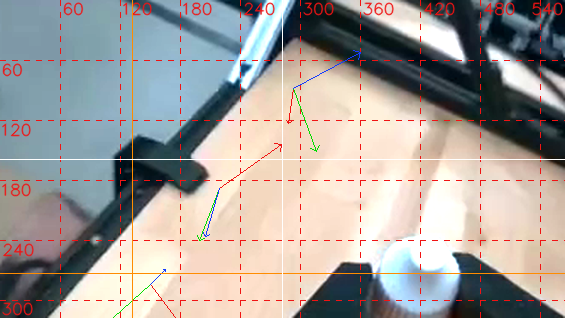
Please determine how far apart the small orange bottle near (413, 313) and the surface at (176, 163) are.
approx. 33.3 centimetres

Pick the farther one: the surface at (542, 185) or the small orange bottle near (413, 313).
the surface at (542, 185)

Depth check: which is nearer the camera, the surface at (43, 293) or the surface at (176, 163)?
the surface at (43, 293)

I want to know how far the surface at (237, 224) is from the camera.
approx. 39.3 centimetres

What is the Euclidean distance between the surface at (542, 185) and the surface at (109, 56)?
approx. 136.0 centimetres

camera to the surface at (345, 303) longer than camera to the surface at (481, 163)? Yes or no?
no

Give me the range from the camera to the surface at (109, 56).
approx. 161.3 centimetres

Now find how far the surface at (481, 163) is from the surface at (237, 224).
approx. 25.1 centimetres

